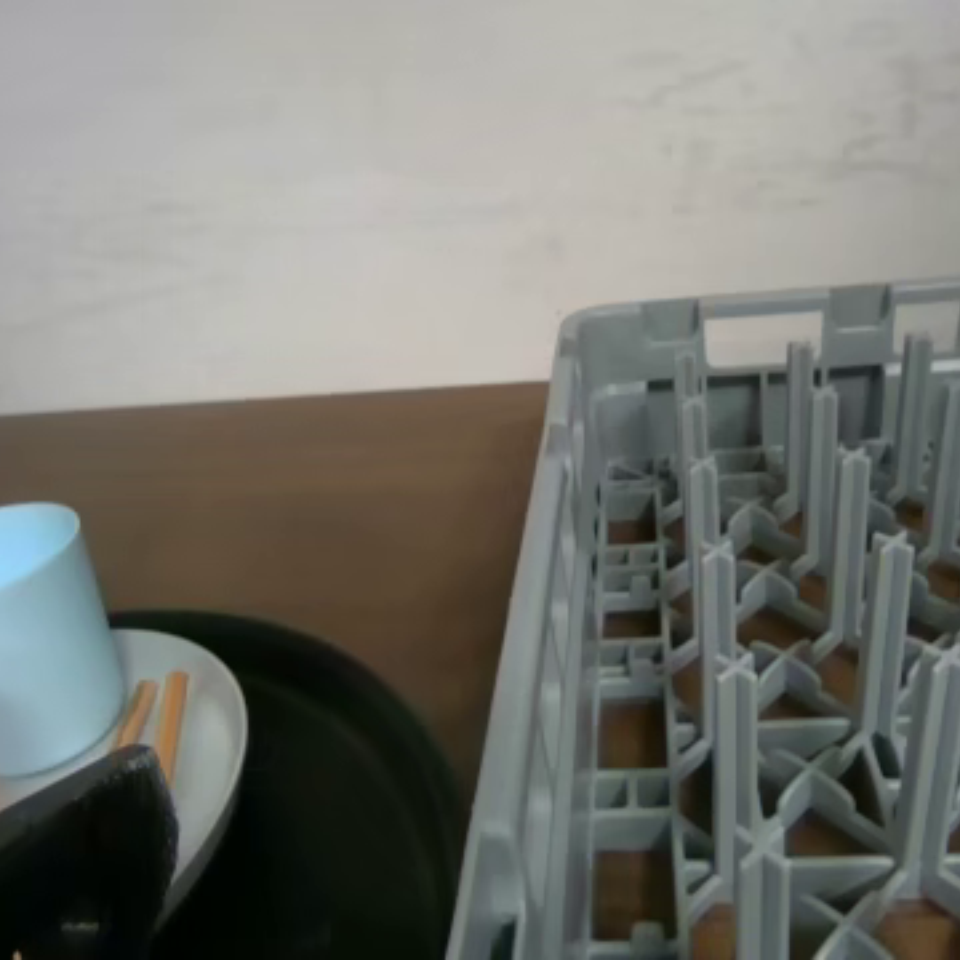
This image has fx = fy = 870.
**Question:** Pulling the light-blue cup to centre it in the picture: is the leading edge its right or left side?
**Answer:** Right.

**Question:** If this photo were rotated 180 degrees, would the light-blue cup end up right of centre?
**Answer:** Yes.

